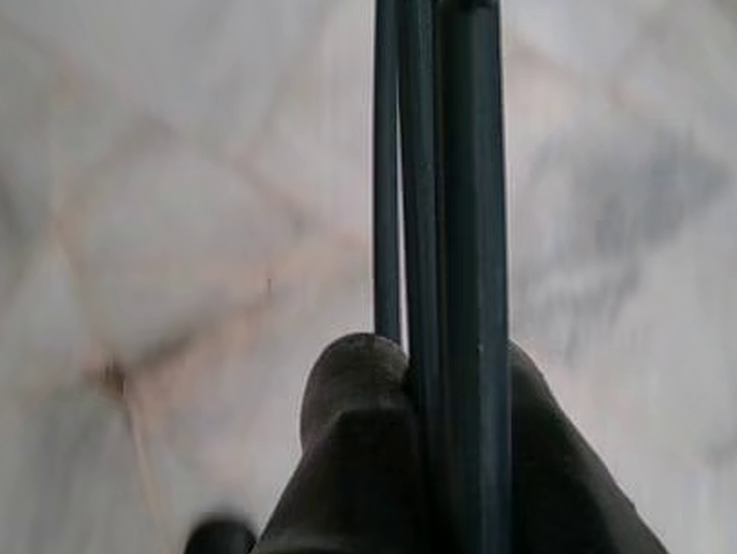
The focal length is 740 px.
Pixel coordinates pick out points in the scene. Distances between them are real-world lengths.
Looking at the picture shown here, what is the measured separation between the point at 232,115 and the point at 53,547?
412mm

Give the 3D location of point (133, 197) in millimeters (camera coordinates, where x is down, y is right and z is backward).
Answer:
(-72, -215, -656)

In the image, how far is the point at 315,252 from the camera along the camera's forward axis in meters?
0.660

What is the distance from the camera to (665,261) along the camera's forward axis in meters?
0.698

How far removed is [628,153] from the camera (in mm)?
716

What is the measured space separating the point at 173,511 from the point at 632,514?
59.6 cm

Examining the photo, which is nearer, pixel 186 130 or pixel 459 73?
pixel 459 73

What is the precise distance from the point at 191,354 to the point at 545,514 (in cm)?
59.1

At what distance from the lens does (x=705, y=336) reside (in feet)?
2.259

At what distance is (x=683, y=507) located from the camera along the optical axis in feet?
2.166

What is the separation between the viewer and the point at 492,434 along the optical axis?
0.061 meters

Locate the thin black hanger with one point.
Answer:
(455,88)

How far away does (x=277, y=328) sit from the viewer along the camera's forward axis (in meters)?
0.640

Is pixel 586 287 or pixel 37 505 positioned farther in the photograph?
pixel 586 287

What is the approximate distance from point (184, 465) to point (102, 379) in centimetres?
10.3

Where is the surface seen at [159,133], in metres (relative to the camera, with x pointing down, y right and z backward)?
(-0.133, -0.195, -0.672)

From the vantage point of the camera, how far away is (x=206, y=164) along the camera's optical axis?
669 mm

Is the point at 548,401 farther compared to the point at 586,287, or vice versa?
the point at 586,287
